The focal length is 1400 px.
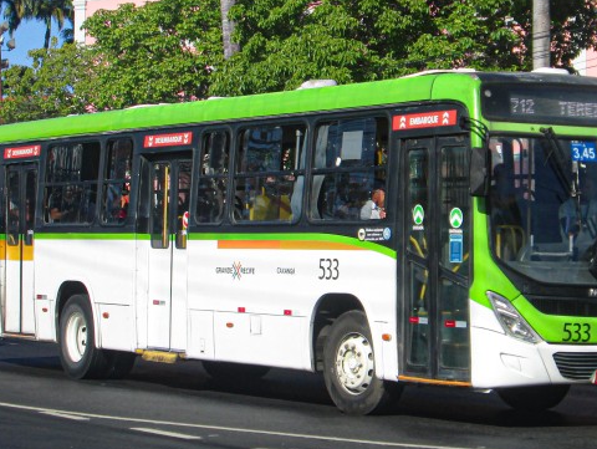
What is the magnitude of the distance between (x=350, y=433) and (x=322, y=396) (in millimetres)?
3888

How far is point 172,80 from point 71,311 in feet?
57.8

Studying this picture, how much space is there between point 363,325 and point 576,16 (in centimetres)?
1857

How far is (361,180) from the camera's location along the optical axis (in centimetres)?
1373

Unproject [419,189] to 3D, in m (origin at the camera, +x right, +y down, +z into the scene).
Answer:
(1.13, -0.33, 13.05)

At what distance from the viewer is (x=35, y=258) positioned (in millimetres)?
19028

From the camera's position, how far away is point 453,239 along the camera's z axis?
12599mm

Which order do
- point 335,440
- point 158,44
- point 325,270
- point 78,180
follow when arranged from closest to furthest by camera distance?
point 335,440 < point 325,270 < point 78,180 < point 158,44

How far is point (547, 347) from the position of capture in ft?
39.4

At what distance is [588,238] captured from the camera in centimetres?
1232

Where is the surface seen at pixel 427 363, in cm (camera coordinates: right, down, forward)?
(118, 128, 1283)

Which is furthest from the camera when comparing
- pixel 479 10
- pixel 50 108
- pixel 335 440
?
pixel 50 108

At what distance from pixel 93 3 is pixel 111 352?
36.9m

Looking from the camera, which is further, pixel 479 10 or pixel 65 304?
pixel 479 10

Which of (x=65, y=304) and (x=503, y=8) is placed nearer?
(x=65, y=304)

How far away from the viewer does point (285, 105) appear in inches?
585

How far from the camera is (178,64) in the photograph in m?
35.0

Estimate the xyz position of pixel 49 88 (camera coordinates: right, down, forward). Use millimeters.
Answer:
(-8065, -4386, 45424)

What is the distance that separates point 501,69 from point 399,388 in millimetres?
15496

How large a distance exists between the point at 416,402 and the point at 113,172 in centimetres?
506

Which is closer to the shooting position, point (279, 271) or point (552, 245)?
point (552, 245)

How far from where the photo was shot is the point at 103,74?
37299 millimetres

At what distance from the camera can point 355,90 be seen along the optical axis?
13976 mm
